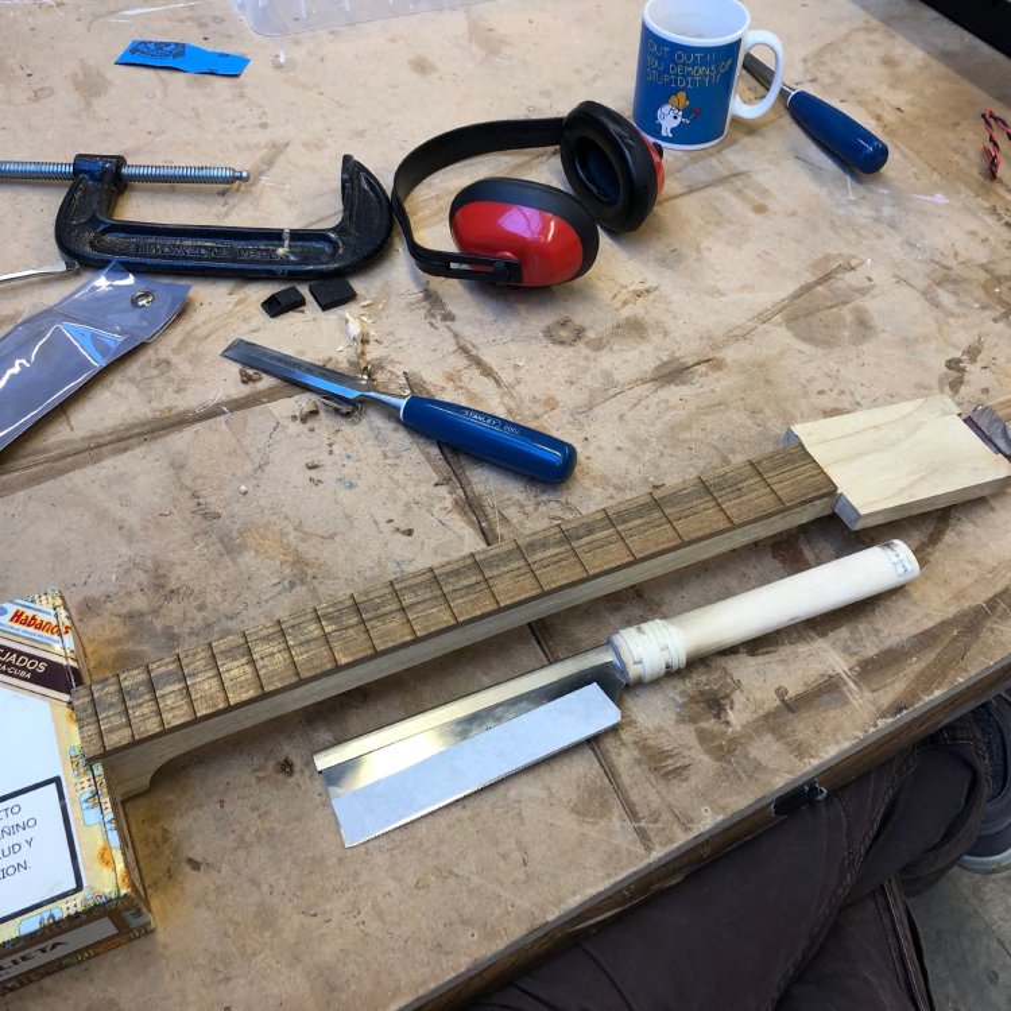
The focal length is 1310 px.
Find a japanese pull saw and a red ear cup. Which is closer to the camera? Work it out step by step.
Japanese pull saw: at (569, 698), depth ≈ 73.1 cm
Red ear cup: at (526, 228), depth ≈ 87.6 cm
Depths: 73.1 < 87.6
Closer to the camera: japanese pull saw
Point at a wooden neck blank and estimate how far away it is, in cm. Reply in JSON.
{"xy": [436, 612], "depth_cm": 72.8}
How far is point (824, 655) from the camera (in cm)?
76.6
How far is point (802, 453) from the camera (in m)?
0.80
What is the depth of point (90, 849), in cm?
65.0
